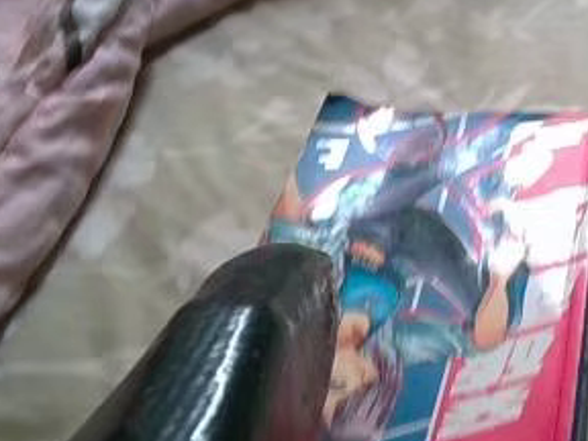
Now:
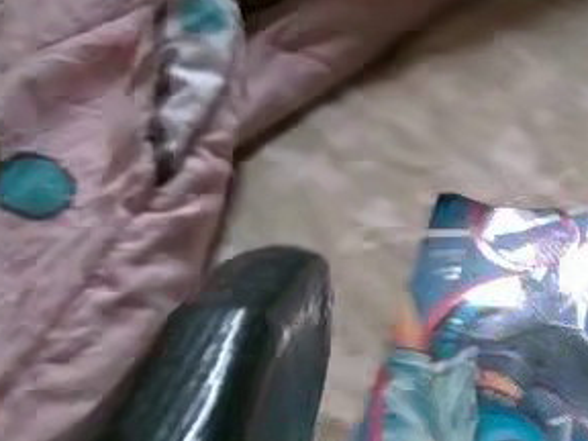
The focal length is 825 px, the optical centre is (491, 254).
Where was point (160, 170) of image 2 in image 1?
[70, 57]
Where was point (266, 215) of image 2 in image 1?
[173, 107]
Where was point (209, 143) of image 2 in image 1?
[119, 37]
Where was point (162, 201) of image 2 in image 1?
[72, 84]
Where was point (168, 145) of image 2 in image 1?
[79, 35]
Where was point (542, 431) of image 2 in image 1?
[397, 290]
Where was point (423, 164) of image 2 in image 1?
[320, 70]
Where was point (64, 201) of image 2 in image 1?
out of view
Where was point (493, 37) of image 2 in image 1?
out of view
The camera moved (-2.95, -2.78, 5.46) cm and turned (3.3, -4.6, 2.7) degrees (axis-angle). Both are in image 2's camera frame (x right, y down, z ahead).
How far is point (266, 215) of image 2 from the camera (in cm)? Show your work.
Same point in image 1: (173, 107)
Lens distortion: small
With the camera's turn undone = (173, 107) rotated by (-3.3, 4.6, -2.7) degrees = (244, 172)
Disparity in y = 172 - 215 = -43 px
Pixels from centre = 172 - 254 = -82 px
Depth = (focal length × move down - pixels from centre × move ahead) / disparity = (825 × (-2.78) - (-82) × 5.46) / (-43) = (-2293.5 - (-447.72)) / (-43) = -1845.78 / (-43) = 42.9 cm
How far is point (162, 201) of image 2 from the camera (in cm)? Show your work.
Same point in image 1: (72, 84)
Lens distortion: small
With the camera's turn undone = (72, 84) rotated by (-3.3, 4.6, -2.7) degrees = (150, 156)
Disparity in y = 156 - 201 = -45 px
Pixels from centre = 156 - 254 = -98 px
Depth = (focal length × move down - pixels from centre × move ahead) / disparity = (825 × (-2.78) - (-98) × 5.46) / (-45) = (-2293.5 - (-535.08)) / (-45) = -1758.42 / (-45) = 39.1 cm
